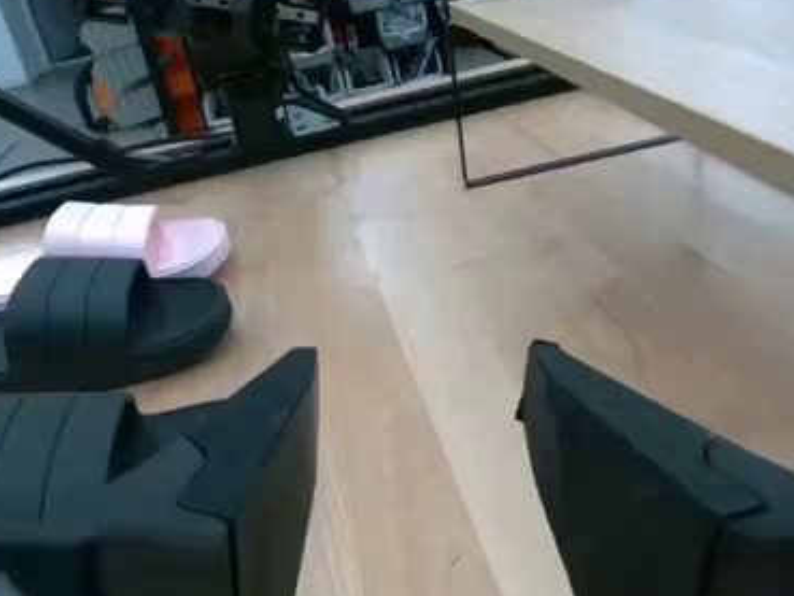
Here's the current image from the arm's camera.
If this photo were printed on thin paper and viewed from the printed side, on which side would the pink slide at 80,244 be: left or right?
a) right
b) left
=> b
Panning which way, left or right, would carry the black slide at 69,330 out of view before it ever reaches the centre?
a) left
b) right
=> b
Would turning the camera right swing it toward or away from the black slide at 69,330?
a) away from
b) toward
=> a
